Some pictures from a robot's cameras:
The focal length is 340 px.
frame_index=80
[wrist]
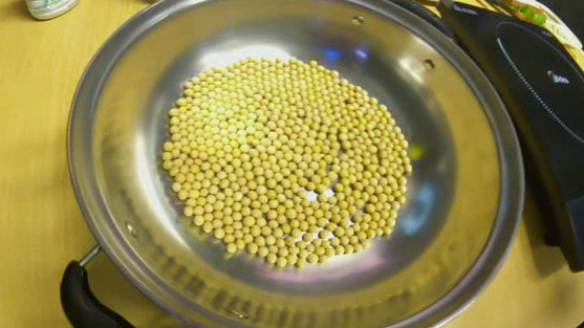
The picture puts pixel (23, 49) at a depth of two hundred seventy millimetres.
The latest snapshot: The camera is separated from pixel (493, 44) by three hundred seven millimetres.
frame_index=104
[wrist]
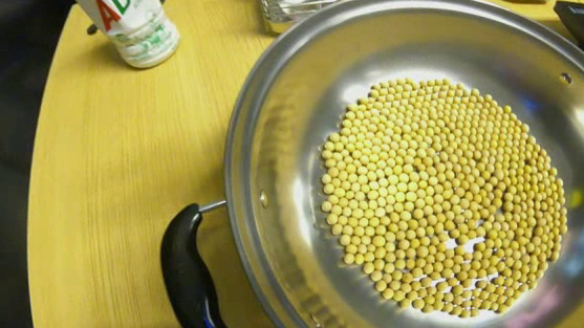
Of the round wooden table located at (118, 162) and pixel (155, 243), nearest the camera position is pixel (155, 243).
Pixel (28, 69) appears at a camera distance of five hundred ten millimetres.
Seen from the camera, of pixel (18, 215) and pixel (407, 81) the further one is pixel (18, 215).
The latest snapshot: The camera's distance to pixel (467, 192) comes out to one hundred ninety-three millimetres.
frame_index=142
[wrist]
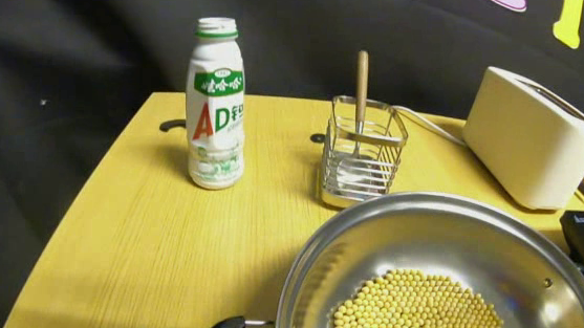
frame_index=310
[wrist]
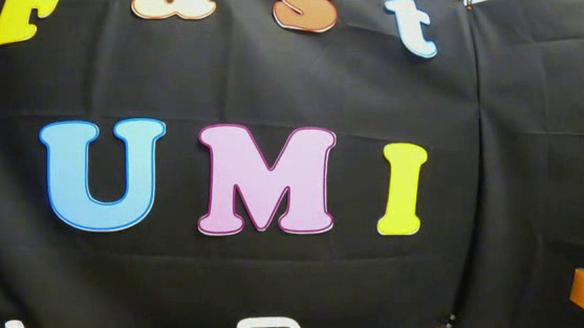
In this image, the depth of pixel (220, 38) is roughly eight hundred sixty-nine millimetres.
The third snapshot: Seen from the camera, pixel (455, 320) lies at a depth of two hundred forty millimetres.
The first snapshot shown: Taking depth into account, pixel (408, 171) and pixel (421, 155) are nineteen millimetres apart.
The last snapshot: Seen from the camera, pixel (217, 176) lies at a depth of eight hundred thirty-two millimetres.
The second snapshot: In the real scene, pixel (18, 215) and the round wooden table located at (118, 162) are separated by five hundred seventy-six millimetres, point to point.
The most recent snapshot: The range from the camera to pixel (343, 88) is nine hundred fifty-eight millimetres.
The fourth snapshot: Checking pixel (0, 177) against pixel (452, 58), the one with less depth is pixel (0, 177).
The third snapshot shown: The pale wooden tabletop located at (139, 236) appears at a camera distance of two hundred ninety-two millimetres.
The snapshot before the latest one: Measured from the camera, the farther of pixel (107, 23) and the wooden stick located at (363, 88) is pixel (107, 23).
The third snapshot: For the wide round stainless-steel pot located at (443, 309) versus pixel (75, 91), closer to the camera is the wide round stainless-steel pot located at (443, 309).
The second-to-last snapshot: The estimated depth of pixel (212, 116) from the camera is three hundred twenty-three millimetres.
